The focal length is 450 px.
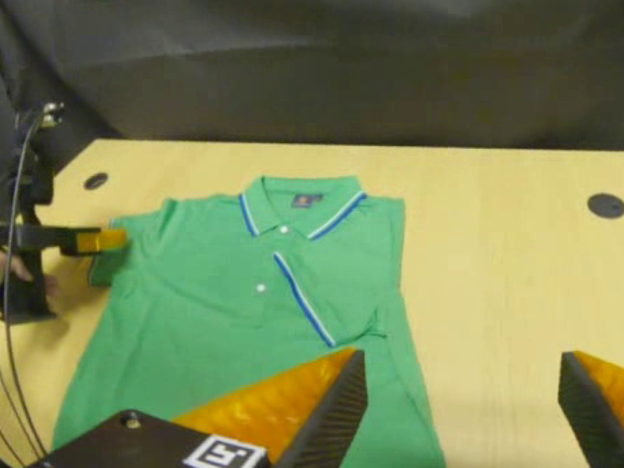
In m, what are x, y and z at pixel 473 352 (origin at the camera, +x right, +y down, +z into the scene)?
(0.138, 0.128, 0.372)

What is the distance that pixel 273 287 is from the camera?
49.4 centimetres

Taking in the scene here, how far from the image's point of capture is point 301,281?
492 mm

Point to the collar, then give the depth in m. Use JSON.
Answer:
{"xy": [303, 205], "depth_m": 0.598}

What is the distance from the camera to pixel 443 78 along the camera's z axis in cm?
56.6

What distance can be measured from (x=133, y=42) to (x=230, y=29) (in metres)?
0.221

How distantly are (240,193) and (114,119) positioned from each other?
424 mm

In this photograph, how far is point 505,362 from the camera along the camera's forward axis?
35.5 cm

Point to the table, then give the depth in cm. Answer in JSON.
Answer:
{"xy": [552, 279], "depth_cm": 41.1}

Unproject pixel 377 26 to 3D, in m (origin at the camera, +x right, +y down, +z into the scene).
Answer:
(0.074, -0.322, 0.543)

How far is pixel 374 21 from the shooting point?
0.538 meters

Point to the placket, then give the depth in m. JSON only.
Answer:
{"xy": [299, 292], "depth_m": 0.478}

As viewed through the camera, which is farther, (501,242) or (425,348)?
(501,242)

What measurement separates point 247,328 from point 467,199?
329 mm

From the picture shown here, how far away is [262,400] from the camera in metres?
0.123

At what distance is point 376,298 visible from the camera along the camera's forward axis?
17.66 inches

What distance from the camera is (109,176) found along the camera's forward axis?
77.3 cm

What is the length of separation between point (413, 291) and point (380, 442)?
188mm

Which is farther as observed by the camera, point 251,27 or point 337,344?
point 251,27

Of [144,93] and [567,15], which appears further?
[144,93]

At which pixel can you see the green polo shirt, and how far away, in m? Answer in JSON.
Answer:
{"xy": [238, 333], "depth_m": 0.455}
